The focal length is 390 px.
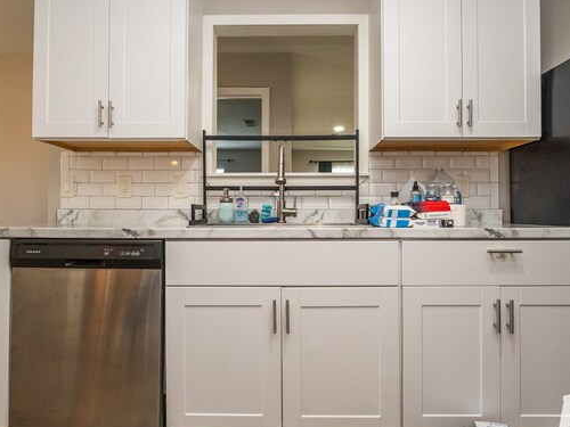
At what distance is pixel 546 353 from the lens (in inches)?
59.3

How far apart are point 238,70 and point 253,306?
1.48 m

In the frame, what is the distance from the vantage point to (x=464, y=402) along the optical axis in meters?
1.51

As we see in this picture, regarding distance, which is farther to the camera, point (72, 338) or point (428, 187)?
point (428, 187)

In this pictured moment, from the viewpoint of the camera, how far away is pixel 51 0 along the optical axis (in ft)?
6.13

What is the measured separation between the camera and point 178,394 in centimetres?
154

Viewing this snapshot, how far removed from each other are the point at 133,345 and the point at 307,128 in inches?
57.8

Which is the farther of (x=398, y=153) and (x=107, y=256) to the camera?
(x=398, y=153)

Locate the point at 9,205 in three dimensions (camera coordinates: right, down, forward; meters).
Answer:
(-2.66, -0.08, 3.73)

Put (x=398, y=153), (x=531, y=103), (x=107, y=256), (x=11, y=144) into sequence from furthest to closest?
(x=11, y=144)
(x=398, y=153)
(x=531, y=103)
(x=107, y=256)

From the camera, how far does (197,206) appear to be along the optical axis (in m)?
2.08

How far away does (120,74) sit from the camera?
188 centimetres

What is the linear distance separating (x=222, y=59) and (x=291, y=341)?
5.45ft

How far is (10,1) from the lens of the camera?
2771 mm

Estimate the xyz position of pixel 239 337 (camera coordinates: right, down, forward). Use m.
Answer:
(-0.18, 0.49, 1.53)

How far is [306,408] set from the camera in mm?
1535

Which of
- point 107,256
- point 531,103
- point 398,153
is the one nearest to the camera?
point 107,256

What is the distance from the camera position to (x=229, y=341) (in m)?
1.53

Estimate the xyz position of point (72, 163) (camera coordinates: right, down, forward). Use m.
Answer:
(-1.24, -0.29, 2.25)

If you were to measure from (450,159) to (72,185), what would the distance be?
2183 millimetres

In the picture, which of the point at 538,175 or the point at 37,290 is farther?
the point at 538,175

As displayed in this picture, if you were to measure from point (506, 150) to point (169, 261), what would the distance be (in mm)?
1912

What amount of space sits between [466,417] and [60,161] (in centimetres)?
243
